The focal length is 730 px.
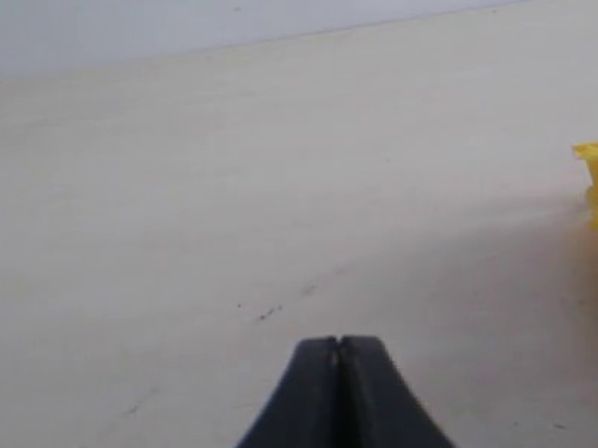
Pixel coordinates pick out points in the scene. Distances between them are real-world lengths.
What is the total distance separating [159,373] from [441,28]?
42.1cm

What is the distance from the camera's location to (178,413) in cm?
32.9

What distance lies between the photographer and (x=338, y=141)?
0.50m

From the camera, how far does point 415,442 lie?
84mm

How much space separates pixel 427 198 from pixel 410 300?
8.9 centimetres

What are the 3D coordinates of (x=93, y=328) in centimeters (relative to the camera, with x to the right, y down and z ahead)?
(-10.4, 5.3, 38.1)

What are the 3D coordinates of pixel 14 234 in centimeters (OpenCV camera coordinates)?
(-17.5, 0.6, 46.0)

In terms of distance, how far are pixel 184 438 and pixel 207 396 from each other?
0.072 ft

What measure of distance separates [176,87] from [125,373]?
31.1 centimetres

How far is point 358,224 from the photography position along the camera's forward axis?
42.0 cm

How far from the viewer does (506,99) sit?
51.6cm

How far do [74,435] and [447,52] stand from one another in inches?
16.47

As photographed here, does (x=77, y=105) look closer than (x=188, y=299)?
No

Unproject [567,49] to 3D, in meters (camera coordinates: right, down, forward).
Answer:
(0.215, -0.140, 0.574)

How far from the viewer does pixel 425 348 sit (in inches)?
13.26

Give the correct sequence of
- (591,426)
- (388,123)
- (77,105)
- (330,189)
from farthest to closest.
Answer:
1. (77,105)
2. (388,123)
3. (330,189)
4. (591,426)

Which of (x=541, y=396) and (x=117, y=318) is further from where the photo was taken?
(x=117, y=318)

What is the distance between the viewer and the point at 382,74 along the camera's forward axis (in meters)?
0.58

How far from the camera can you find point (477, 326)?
34.3cm

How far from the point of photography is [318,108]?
54.3 centimetres

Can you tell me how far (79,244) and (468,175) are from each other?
0.24m

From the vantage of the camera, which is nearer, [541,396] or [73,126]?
[541,396]

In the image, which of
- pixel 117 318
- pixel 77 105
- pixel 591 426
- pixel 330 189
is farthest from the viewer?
pixel 77 105
